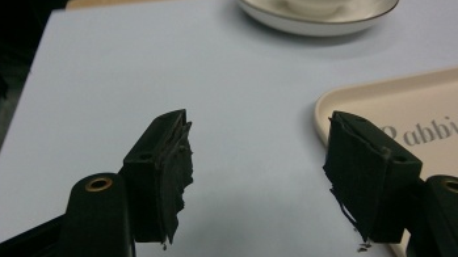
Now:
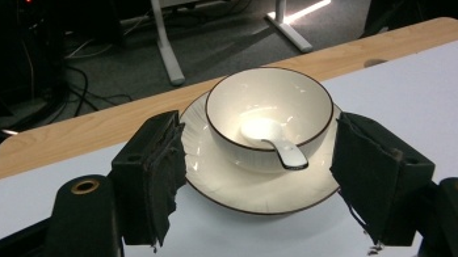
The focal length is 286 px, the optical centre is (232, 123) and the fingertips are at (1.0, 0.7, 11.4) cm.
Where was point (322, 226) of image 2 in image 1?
[370, 49]
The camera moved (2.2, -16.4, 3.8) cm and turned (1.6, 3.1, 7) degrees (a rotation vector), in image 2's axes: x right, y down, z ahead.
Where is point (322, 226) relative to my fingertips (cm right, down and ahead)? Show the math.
In image 1: (370, 49)
Lens distortion: small
Corrected for the turn = (370, 49) rotated by (-1.6, -3.1, -7) degrees = (341, 44)
Disparity in y = 44 - 226 = -182 px
Pixels from centre = 44 - 123 = -79 px
Depth = (focal length * move down - pixels from centre * move ahead) / disparity = (286 * (-16.4) - (-79) * 3.8) / (-182) = (-4690.4 - (-300.2)) / (-182) = -4390.2 / (-182) = 24.1 cm
Right of the camera = (x - centre x) * depth / focal length = (322 - 232) * 24.1 / 286 = 7.6 cm
Down from the camera = (y - centre y) * depth / focal length = (226 - 123) * 24.1 / 286 = 8.7 cm
From the fingertips = (right, down, depth) - fingertips = (7.6, 8.7, 24.1) - (1.0, 0.7, 11.4) = (6.6, 8.0, 12.7) cm
Between the fingers? no
